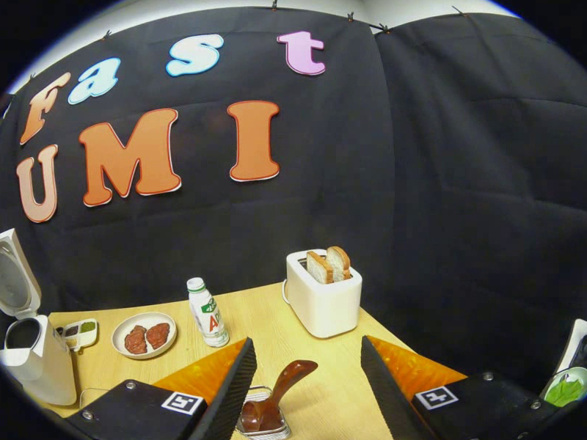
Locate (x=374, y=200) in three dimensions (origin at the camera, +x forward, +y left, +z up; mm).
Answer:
(840, -301, 86)

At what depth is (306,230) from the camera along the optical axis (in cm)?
78.3

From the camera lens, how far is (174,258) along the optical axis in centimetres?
65.9

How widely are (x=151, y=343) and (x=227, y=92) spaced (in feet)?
2.649

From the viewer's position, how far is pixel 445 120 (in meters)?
0.587

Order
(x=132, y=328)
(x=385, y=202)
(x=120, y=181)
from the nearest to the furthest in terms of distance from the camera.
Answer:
(x=132, y=328), (x=120, y=181), (x=385, y=202)

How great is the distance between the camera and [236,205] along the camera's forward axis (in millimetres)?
692

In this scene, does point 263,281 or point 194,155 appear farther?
point 263,281

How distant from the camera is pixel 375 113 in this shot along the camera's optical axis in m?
0.777

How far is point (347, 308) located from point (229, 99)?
28.08 inches

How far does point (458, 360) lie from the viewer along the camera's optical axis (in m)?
0.555

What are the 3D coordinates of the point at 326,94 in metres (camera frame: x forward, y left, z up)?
(0.706, -0.110, 0.496)

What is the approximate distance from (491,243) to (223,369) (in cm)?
73.9

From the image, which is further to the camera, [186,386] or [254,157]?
[254,157]

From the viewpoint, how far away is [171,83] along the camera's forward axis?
53.6 centimetres

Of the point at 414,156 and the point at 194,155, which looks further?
the point at 414,156

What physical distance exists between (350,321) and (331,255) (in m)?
0.166

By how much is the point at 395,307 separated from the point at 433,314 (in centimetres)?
18.6

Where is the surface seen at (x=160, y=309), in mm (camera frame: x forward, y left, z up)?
(581, 408, -298)

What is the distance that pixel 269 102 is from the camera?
0.654 m

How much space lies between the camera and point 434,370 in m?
0.076

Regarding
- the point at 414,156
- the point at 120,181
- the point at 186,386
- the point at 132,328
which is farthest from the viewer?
the point at 414,156

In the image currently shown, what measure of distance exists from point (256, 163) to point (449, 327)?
90.9cm
